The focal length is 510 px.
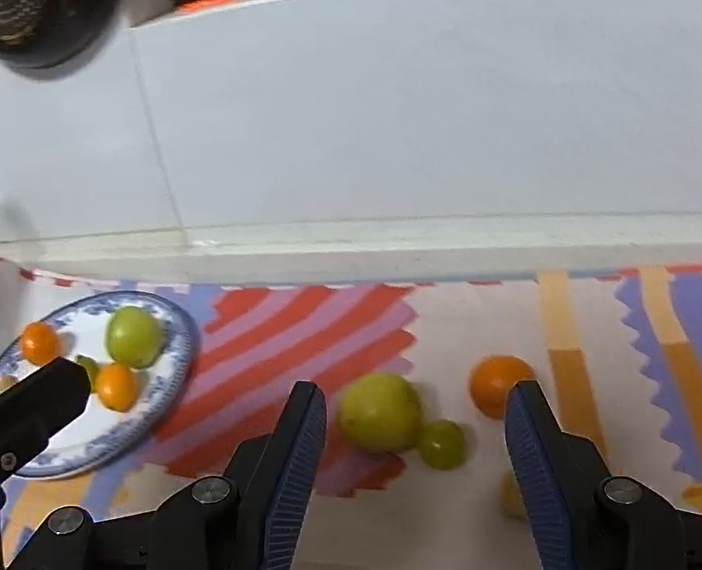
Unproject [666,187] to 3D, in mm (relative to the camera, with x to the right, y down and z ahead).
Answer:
(248, -76, 341)

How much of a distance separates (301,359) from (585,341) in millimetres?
210

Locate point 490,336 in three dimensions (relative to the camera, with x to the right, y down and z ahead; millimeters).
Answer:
(102, 38, 365)

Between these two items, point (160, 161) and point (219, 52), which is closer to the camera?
point (219, 52)

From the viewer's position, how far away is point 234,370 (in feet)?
1.237

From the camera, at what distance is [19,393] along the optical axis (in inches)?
4.40

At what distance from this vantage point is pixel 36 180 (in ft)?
1.476

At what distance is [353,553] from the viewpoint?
0.811 feet

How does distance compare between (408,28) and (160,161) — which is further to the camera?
(160,161)

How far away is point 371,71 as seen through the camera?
0.337 m

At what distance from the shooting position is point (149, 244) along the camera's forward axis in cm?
46.6

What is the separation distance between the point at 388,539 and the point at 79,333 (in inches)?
13.61

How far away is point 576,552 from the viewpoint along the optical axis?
0.214 ft

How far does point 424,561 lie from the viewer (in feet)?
0.775

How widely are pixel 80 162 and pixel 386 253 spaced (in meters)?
0.303

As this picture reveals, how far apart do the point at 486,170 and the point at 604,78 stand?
0.114 metres

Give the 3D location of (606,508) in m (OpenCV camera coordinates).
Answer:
(0.040, 0.037, 0.069)

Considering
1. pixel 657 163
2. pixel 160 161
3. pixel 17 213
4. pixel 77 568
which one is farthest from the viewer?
pixel 17 213

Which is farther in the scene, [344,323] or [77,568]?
[344,323]

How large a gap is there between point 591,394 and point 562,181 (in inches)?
6.41

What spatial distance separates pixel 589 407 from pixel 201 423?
0.853 feet

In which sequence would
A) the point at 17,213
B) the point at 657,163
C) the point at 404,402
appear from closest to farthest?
1. the point at 404,402
2. the point at 657,163
3. the point at 17,213

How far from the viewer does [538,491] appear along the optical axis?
0.087 meters
